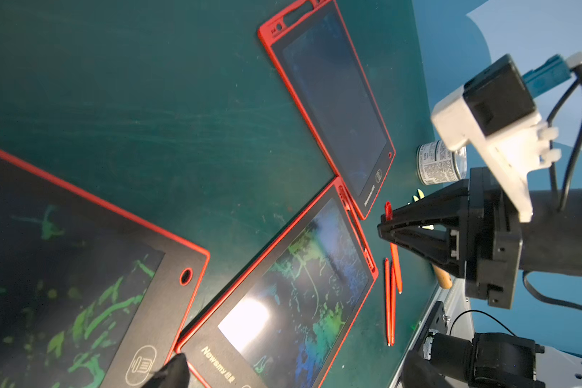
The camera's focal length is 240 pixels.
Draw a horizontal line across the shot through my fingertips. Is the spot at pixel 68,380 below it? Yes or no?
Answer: yes
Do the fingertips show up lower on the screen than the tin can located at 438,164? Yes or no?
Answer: yes
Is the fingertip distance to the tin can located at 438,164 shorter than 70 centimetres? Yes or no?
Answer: yes
